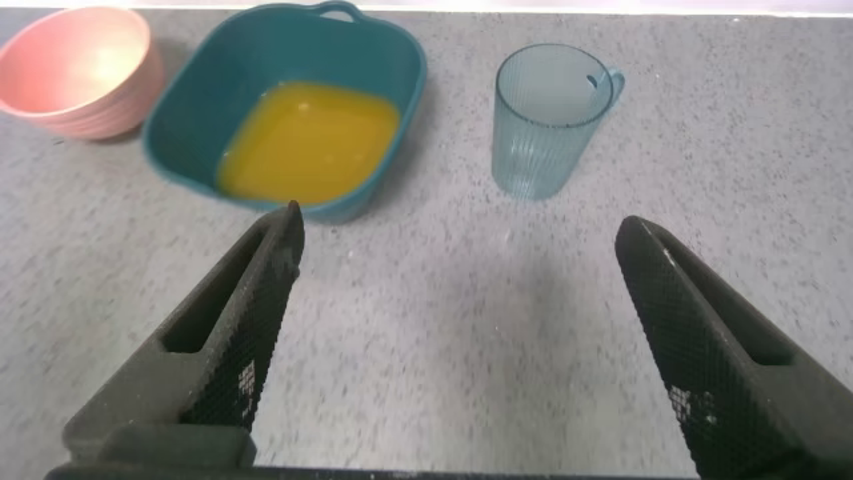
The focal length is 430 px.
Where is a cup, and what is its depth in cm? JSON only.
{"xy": [557, 88], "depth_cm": 35.9}
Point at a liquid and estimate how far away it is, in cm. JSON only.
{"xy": [315, 134], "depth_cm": 44.2}
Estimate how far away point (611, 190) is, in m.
0.398
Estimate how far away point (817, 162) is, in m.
0.400
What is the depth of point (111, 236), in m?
0.403
